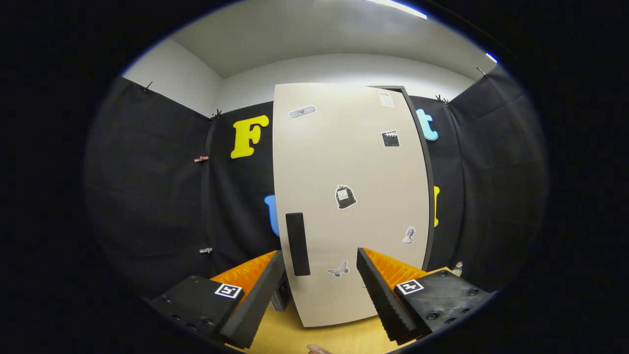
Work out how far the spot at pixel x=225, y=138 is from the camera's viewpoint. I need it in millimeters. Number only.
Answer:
956
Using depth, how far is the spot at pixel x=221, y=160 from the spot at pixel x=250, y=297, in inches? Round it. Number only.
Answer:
42
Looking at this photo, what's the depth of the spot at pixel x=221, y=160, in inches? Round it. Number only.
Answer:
36
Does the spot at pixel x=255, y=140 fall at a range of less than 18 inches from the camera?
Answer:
Nope
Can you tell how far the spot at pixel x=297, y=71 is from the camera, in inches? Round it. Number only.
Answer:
41
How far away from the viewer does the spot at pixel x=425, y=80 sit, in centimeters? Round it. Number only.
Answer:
81
